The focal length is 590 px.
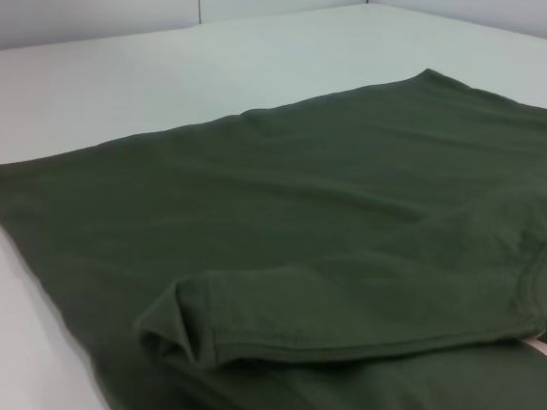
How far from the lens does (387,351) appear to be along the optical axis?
27.5cm

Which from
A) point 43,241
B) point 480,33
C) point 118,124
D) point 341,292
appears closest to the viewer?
point 341,292

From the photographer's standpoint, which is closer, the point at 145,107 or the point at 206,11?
the point at 145,107

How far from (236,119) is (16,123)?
21.0 centimetres

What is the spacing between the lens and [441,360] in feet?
0.904

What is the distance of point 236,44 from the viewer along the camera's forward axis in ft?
2.812

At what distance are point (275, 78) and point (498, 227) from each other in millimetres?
389

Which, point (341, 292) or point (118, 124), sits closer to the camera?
point (341, 292)

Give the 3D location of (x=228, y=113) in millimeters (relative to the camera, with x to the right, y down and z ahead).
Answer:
(-46, -93, 595)

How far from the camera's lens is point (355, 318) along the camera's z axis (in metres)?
0.295

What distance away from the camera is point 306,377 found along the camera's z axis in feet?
0.855

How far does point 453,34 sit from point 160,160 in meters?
0.631

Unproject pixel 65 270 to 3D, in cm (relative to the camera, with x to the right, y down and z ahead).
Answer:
(-12.1, 3.8, 34.1)

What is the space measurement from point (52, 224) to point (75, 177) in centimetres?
7.4

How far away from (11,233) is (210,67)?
1.404ft

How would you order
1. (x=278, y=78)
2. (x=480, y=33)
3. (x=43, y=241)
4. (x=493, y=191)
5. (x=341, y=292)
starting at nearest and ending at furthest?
(x=341, y=292)
(x=43, y=241)
(x=493, y=191)
(x=278, y=78)
(x=480, y=33)

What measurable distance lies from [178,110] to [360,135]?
0.190 meters

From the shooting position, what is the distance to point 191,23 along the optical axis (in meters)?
0.976

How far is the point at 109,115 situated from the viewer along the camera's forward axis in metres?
0.586

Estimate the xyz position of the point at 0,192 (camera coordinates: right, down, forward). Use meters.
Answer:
(-0.200, -0.009, 0.430)

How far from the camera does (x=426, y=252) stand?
1.175 feet

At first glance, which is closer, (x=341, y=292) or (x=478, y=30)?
(x=341, y=292)

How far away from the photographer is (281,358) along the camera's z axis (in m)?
0.265
